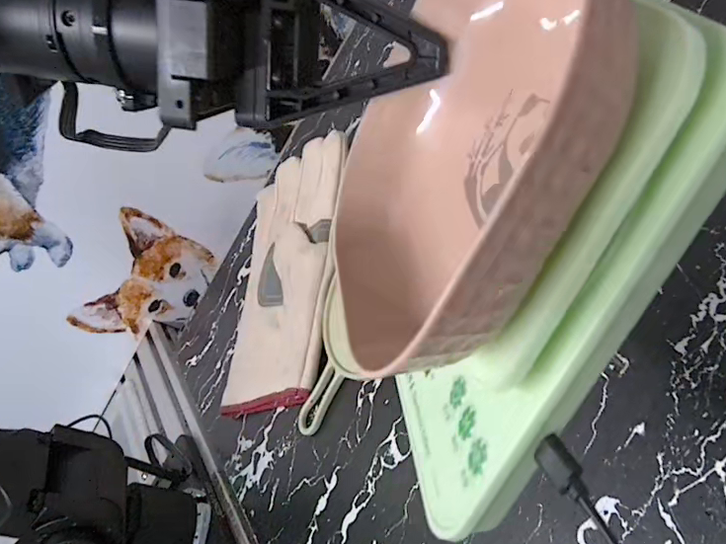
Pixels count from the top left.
[INFO] Distance (the tray at pixel <477, 149>, pixel <80, 66>): 6.2 inches
[INFO] Distance (pixel <715, 118>, pixel <319, 154>): 20.0 inches
[INFO] Distance (pixel <708, 110>, pixel <232, 474>): 20.6 inches
[INFO] Distance (pixel <255, 70>, pixel <450, 368>): 5.1 inches
[INFO] pixel <715, 118> distance to camera: 6.6 inches
[INFO] more distant: pixel <319, 154> or the tray at pixel <477, 149>: pixel <319, 154>
[INFO] camera depth of pixel <80, 66>: 10.6 inches
